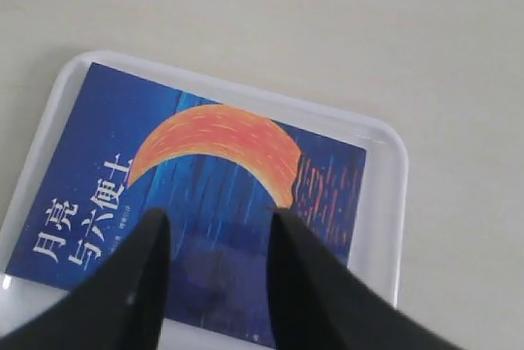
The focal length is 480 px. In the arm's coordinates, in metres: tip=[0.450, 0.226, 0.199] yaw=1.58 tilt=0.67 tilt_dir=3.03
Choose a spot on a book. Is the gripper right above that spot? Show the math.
Book: at (145, 144)
Where the gripper would land: (187, 259)
Error right in the image ≈ -0.030 m
Error up in the image ≈ 0.074 m
Image right, in the arm's axes = (cos(yaw), sin(yaw)) = (cos(1.58), sin(1.58)) = (-0.009, 1.000)
Image up, in the arm's axes = (-sin(yaw), cos(yaw)) = (-1.000, -0.009)
Move = error right * image right + error up * image up = -0.030 * (-0.009, 1.000) + 0.074 * (-1.000, -0.009) = (-0.074, -0.031) m
Target = tip + move = (0.450, 0.226) + (-0.074, -0.031) = (0.376, 0.195) m
Distance to move = sqrt((-0.074)^2 + (-0.031)^2) = 0.080 m
Lined up (within 0.02 m)? 0.080 >= 0.02, so no
